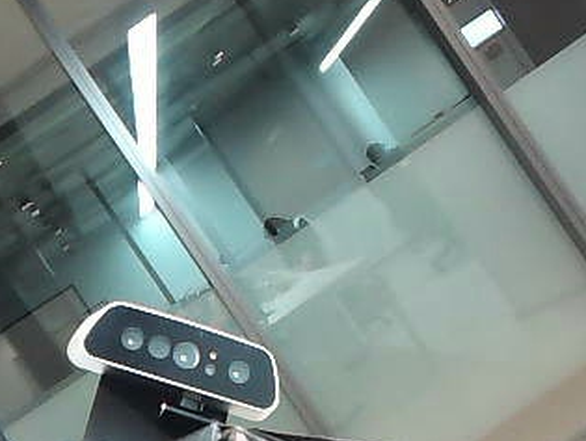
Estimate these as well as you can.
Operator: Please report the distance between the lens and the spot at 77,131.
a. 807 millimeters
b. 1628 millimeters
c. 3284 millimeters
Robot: c
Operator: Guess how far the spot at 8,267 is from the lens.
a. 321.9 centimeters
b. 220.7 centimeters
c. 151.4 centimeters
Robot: a
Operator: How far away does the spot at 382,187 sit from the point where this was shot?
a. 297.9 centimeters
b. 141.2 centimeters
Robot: a
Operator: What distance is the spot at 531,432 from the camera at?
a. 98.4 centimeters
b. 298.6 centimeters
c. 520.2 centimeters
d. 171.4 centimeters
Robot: b
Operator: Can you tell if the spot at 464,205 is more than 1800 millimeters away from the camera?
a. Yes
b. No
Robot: a
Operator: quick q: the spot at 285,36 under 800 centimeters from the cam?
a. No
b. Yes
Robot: b
